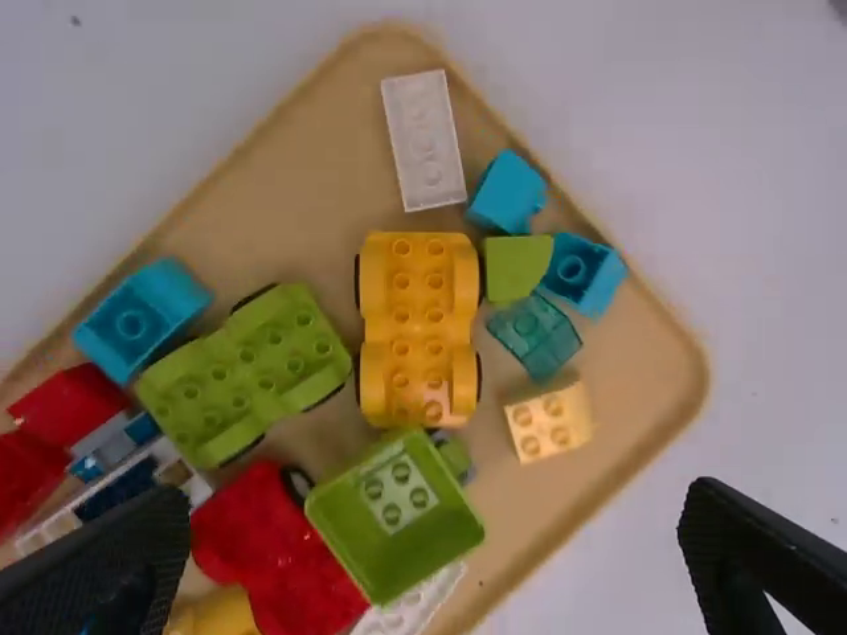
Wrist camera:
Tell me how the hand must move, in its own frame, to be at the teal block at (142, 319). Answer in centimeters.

Left by 14.0 cm / down by 3.3 cm / forward by 15.0 cm

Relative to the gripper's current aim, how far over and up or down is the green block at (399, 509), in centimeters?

Left by 1.8 cm / down by 12.4 cm

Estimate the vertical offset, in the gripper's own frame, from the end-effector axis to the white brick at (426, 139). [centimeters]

Up by 4.1 cm

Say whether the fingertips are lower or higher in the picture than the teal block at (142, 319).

Lower

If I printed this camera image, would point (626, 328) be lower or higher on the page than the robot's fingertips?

Higher

